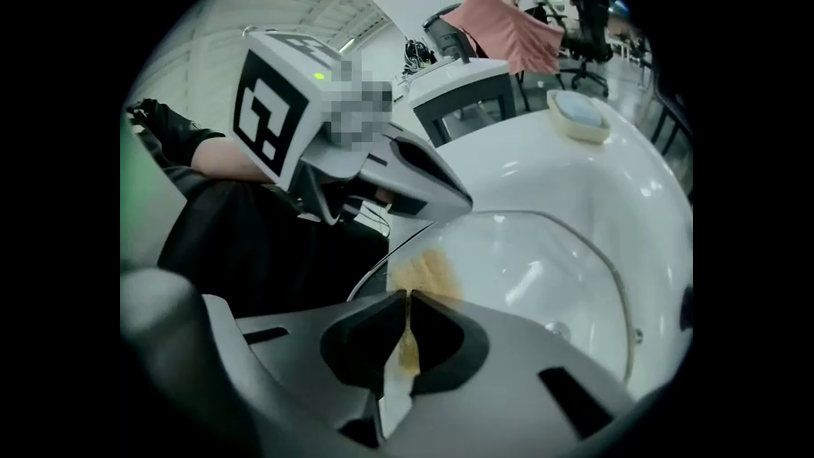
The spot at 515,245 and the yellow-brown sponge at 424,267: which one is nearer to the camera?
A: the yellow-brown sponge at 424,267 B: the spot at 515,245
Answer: A
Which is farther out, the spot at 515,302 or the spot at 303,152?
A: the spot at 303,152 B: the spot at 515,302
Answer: B
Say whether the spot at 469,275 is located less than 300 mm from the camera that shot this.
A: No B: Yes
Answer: B
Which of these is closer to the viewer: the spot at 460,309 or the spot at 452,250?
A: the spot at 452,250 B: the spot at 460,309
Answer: B
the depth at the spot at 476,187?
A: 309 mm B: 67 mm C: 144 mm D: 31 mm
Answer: C
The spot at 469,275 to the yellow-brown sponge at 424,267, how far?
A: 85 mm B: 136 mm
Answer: A
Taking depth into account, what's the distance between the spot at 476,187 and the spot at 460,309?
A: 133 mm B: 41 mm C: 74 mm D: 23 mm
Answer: A
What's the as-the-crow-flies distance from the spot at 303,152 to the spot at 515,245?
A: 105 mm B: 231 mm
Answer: B
